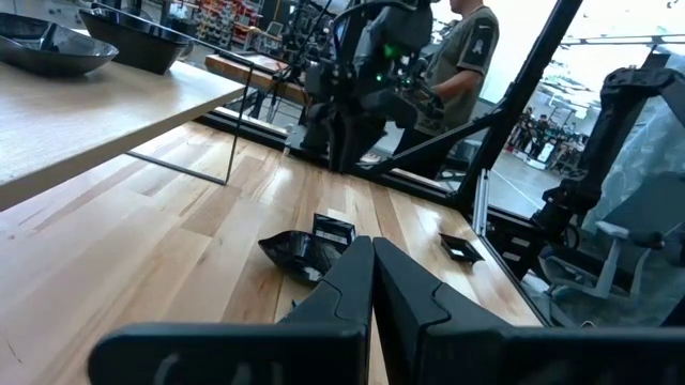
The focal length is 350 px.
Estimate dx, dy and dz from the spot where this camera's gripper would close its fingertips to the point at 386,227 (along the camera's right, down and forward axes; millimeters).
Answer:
(62, 35, 489)

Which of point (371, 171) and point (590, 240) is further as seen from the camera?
point (590, 240)

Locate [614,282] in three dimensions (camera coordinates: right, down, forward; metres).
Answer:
(1.644, 0.529, 2.089)

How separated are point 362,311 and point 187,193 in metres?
0.464

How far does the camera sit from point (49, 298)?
0.263 metres

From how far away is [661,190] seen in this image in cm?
197.5

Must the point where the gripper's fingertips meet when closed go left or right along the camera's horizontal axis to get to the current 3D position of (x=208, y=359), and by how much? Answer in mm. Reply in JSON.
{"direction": "left", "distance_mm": 24}

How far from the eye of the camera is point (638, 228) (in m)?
2.029

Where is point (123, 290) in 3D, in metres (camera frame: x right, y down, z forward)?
(-0.189, 0.081, 0.294)

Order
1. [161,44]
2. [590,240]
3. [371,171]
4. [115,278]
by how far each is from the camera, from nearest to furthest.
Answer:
[115,278] → [161,44] → [371,171] → [590,240]

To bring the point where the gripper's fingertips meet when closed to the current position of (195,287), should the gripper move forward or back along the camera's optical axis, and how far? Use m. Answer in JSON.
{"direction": "forward", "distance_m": 0.216}

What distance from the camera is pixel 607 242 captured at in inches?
81.39

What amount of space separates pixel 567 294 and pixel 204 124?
2.786m

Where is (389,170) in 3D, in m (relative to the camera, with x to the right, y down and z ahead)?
(0.103, -0.060, 0.817)

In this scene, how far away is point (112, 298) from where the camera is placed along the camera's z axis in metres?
0.282

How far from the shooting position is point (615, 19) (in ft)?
11.389

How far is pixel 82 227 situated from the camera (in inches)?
13.50

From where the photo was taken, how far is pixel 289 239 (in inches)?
15.93

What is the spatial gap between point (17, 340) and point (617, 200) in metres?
2.829

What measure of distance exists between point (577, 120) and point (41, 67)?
4328 millimetres

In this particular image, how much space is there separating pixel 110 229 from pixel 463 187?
2.426ft

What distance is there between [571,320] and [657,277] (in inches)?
27.18

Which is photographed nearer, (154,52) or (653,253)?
(154,52)

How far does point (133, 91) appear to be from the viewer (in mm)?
292

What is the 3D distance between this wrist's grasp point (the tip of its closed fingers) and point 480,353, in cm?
6.8

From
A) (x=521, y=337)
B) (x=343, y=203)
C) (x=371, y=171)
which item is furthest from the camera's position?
(x=371, y=171)

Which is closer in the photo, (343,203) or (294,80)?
(343,203)
